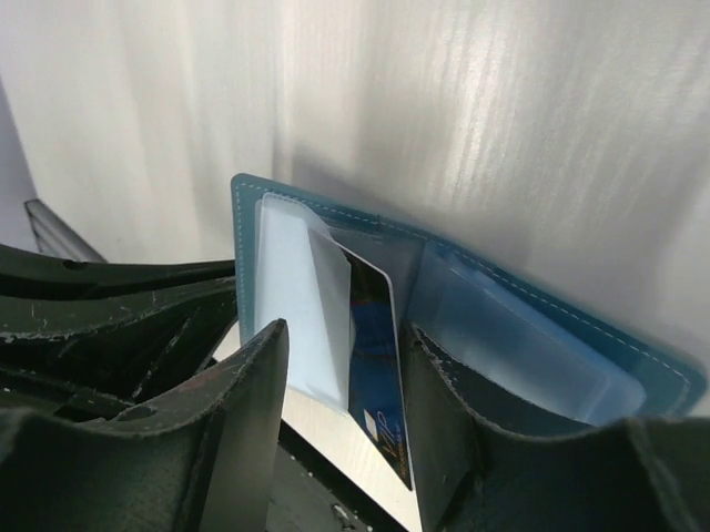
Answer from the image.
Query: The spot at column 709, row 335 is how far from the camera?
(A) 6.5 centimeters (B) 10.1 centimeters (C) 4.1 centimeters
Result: B
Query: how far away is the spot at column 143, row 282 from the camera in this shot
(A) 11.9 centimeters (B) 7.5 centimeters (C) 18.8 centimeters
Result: C
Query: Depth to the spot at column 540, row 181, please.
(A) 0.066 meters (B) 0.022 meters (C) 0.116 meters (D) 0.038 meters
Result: C
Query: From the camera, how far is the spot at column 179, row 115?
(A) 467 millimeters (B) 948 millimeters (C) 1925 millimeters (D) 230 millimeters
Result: D
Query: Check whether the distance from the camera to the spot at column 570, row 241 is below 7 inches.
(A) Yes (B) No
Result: A
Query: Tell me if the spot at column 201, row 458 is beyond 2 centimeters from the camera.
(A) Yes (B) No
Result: A
